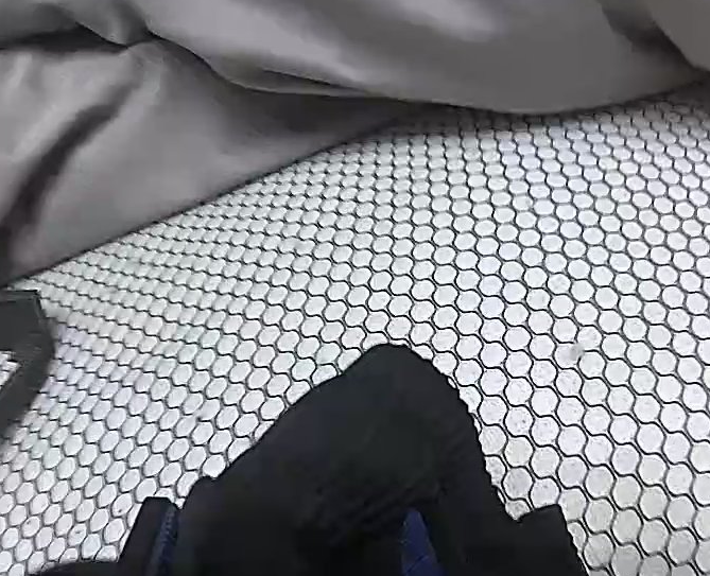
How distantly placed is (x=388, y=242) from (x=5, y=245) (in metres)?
0.197

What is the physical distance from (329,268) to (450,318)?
0.057m

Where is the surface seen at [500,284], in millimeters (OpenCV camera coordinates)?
(51, -2, 227)

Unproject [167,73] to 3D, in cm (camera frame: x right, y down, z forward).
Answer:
(-8.8, -10.5, 29.4)

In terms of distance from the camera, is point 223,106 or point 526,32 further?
point 223,106

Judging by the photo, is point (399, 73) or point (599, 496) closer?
point (599, 496)

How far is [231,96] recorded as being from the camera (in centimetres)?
29.6

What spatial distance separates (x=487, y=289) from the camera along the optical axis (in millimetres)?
227

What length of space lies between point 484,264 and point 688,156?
10.6cm

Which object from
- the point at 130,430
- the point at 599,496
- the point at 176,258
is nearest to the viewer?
the point at 599,496

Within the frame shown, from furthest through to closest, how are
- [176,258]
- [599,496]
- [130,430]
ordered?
[176,258] > [130,430] > [599,496]

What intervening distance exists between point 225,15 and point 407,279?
0.442 ft

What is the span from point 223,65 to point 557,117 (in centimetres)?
15.0

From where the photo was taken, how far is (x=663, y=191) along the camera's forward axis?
23.7cm

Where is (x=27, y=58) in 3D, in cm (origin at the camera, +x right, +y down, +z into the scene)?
(-17.3, -12.9, 30.8)

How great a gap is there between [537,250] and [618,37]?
0.097 m

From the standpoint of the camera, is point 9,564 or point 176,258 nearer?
point 9,564

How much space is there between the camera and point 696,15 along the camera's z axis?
212mm

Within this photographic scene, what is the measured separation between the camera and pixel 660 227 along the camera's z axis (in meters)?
0.226

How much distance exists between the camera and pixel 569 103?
270 millimetres

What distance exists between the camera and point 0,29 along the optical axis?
0.993ft

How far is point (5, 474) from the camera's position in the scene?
0.228 metres

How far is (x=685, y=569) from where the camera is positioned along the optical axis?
146 millimetres
